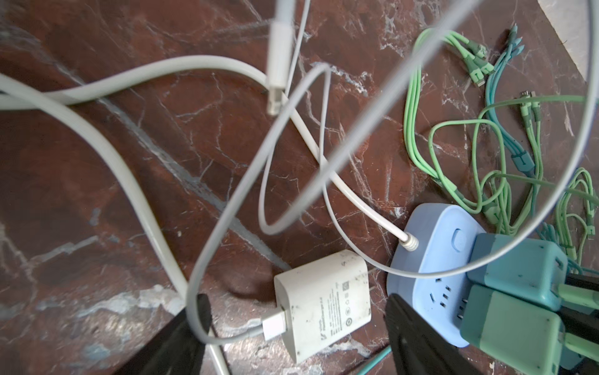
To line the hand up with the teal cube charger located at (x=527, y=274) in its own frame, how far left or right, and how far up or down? 6.3 in right / 1.1 in down
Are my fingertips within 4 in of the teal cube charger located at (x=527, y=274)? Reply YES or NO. NO
